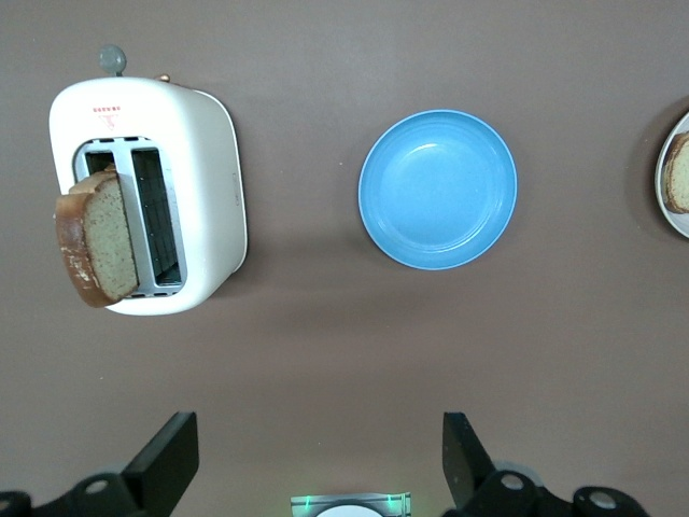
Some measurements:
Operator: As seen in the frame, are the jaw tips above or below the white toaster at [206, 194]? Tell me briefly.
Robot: In the frame, the jaw tips are below the white toaster at [206, 194].
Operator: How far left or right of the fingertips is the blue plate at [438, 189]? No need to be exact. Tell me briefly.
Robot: Probably 126 mm right.
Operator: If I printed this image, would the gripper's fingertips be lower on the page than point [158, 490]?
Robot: No.
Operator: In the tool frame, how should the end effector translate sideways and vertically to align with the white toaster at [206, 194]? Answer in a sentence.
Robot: To center the white toaster at [206, 194] on the tool axis, the gripper moves 125 mm left and 107 mm up.
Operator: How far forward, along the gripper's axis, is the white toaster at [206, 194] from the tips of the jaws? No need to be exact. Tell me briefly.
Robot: Something like 241 mm.
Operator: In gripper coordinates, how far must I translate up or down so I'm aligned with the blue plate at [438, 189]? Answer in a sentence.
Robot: For the arm to point straight at the blue plate at [438, 189], its up/down shift in the tool frame is 124 mm up.
